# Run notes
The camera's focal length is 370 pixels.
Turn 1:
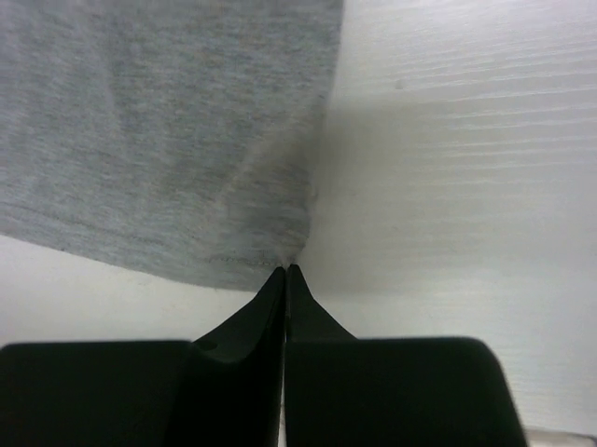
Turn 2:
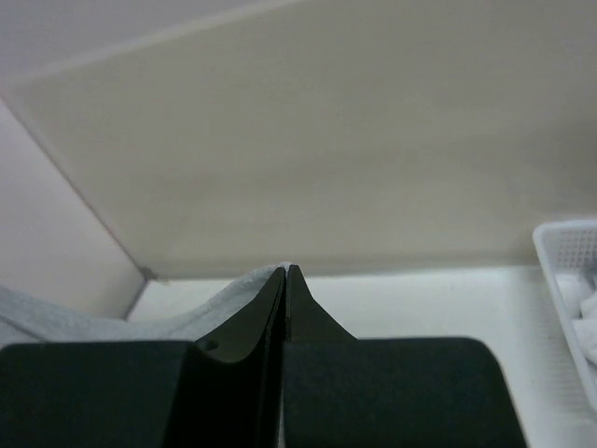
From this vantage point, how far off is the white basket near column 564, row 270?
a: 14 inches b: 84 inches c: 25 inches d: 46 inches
c

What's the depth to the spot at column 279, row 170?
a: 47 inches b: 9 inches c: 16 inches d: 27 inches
d

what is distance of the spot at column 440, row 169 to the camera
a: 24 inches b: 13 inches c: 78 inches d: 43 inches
a

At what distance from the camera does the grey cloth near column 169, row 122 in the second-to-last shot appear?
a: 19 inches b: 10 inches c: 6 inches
c

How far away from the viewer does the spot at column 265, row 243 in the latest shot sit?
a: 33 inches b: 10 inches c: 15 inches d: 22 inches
a

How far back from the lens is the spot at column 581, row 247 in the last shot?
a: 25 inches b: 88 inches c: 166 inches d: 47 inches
a

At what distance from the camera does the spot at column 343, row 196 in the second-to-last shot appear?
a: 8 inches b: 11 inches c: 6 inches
c

